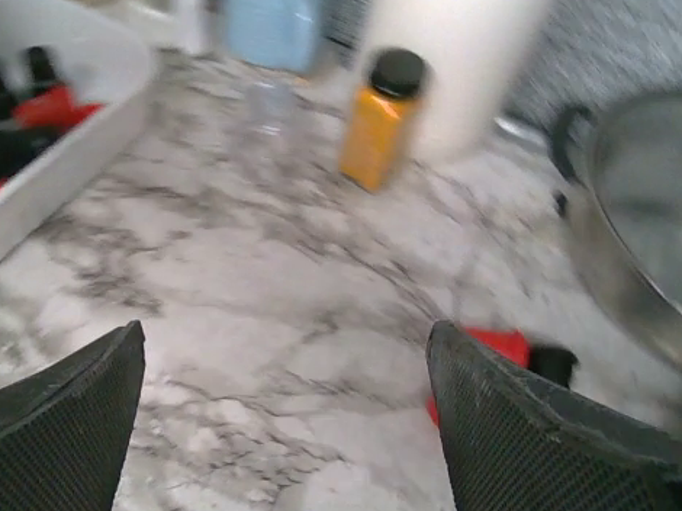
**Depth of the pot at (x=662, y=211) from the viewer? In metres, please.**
0.500 m

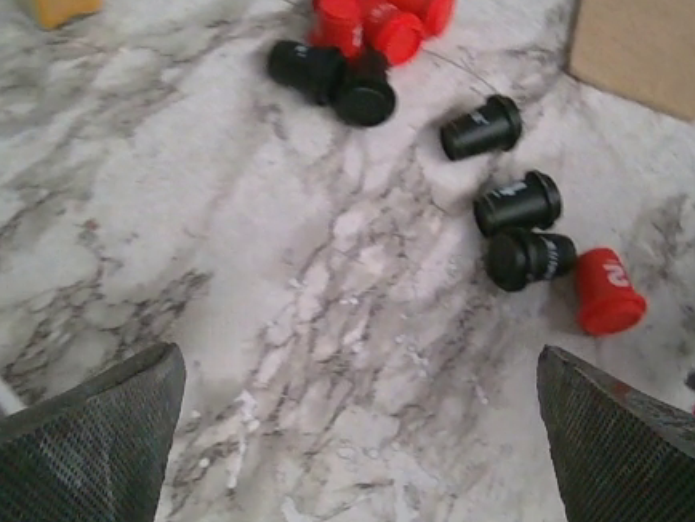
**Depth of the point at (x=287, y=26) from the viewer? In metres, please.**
0.423 m

